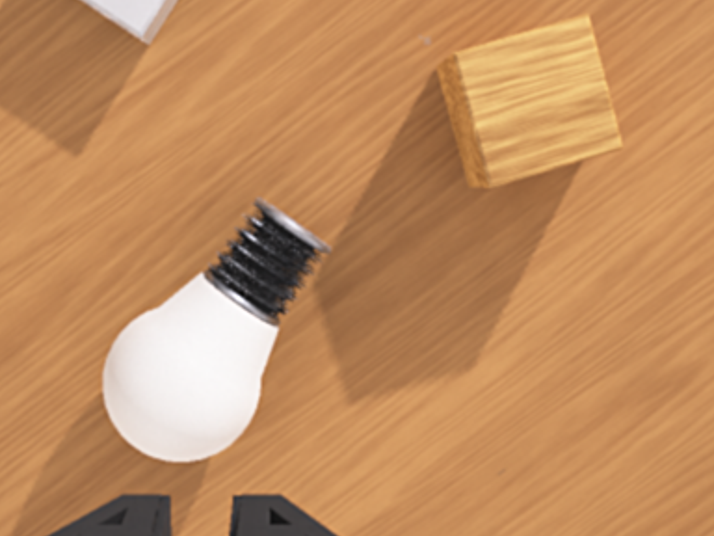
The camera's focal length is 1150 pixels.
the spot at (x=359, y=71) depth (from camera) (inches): 13.0
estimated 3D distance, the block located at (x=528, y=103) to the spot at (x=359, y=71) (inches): 2.2
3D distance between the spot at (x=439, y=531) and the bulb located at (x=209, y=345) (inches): 3.8
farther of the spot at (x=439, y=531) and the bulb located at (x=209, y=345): spot at (x=439, y=531)
